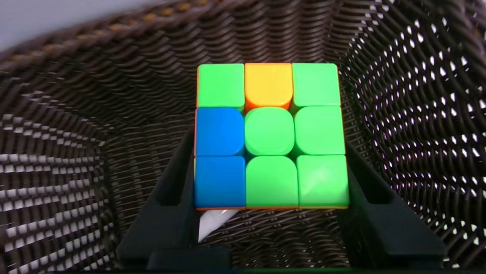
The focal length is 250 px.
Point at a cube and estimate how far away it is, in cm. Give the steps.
Pixel: (270, 135)
Edge pixels: (245, 131), (294, 131)
Apparent span = 294 − 245 = 49 px
Actual span ≈ 2.0 cm
Distance from the camera = focal length × actual span ÷ apparent span = 250 × 2.0 ÷ 49 = 10.2 cm
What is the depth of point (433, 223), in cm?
16.2
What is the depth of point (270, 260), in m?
0.18
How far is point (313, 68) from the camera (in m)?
0.10
